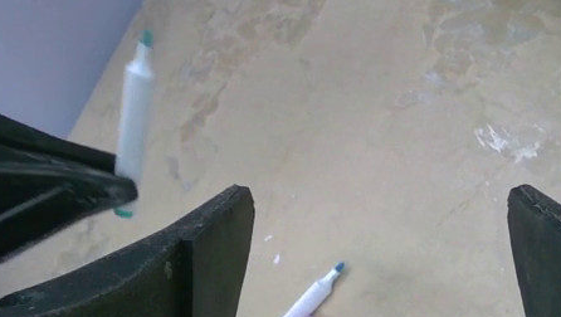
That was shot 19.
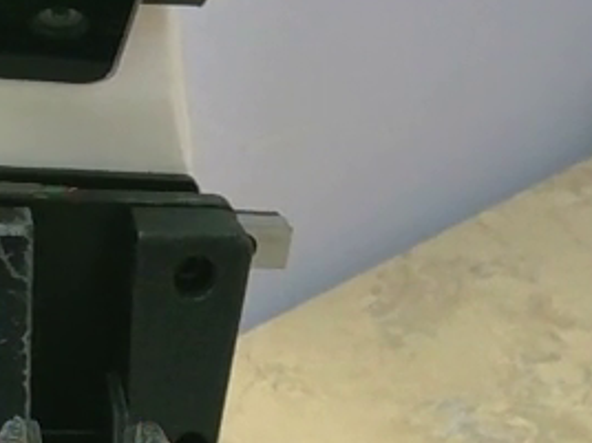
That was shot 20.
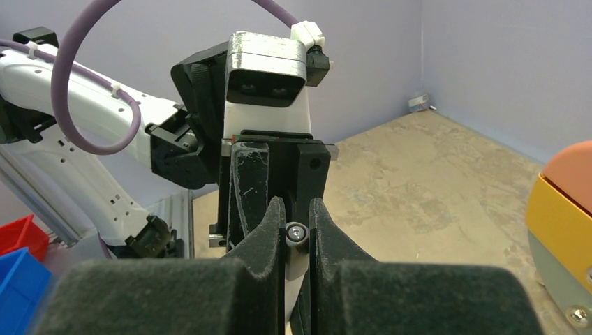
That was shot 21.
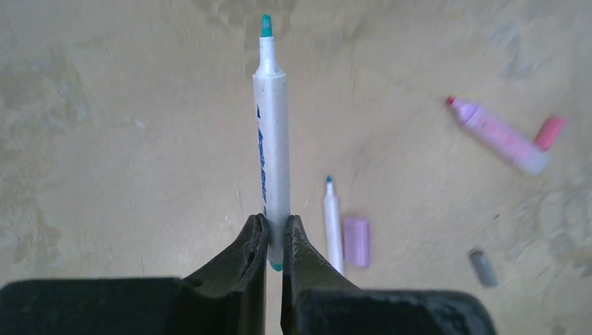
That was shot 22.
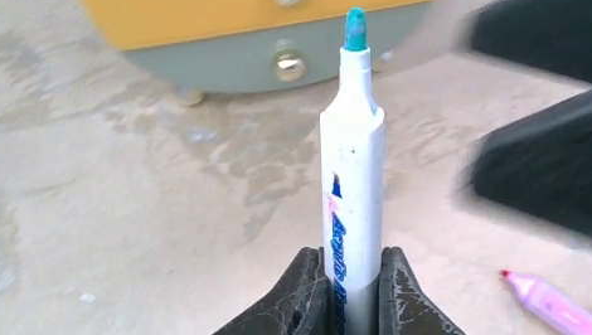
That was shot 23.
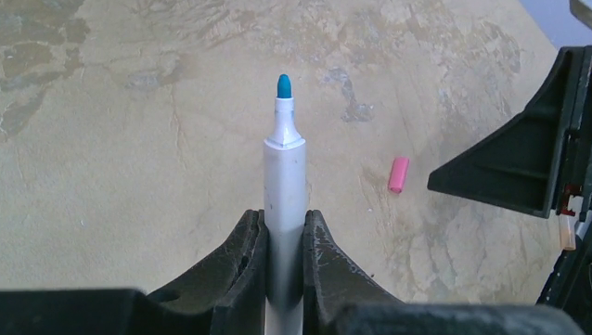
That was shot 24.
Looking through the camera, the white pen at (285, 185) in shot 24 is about five inches away.
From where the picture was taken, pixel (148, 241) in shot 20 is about six inches away.
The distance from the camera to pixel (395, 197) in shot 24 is thirteen inches.
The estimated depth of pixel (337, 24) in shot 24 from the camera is fifteen inches.
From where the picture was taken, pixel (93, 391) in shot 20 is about seven inches away.
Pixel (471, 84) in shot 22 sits eleven inches from the camera.
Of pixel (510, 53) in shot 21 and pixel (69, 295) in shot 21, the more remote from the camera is pixel (510, 53) in shot 21.
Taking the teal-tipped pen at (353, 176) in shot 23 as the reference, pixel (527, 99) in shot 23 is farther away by thirteen inches.
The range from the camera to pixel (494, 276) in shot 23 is fifteen inches.
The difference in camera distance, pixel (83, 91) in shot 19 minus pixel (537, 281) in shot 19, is twenty-eight inches.
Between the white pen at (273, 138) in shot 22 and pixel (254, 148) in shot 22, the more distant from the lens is pixel (254, 148) in shot 22.
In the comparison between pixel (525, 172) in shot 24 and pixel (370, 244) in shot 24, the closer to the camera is pixel (525, 172) in shot 24.
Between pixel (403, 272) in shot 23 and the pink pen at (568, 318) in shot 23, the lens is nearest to pixel (403, 272) in shot 23.
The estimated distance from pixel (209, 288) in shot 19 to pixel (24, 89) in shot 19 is thirty inches.
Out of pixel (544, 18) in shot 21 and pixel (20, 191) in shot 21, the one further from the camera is pixel (20, 191) in shot 21.
